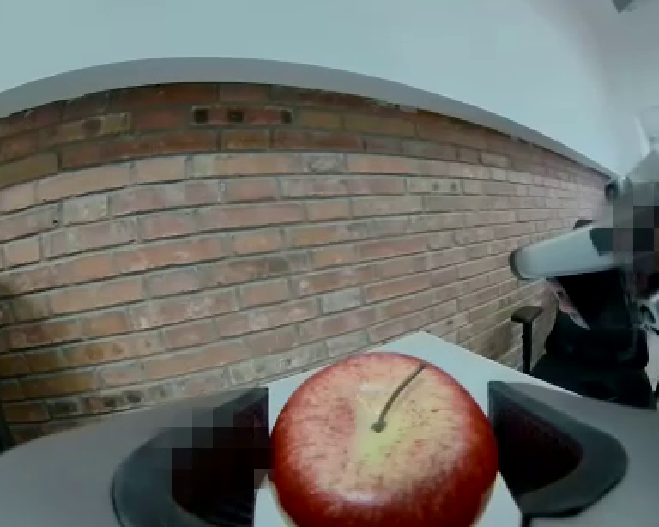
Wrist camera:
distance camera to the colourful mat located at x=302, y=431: no colourful mat in this image
point x=256, y=155 distance to camera: 54.9 cm
viewer distance to the apple located at x=386, y=455: 5.6 cm
point x=453, y=347 → point x=296, y=273 length: 43.5 cm
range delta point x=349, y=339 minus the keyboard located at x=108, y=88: not found
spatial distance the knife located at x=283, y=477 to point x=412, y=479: not in frame
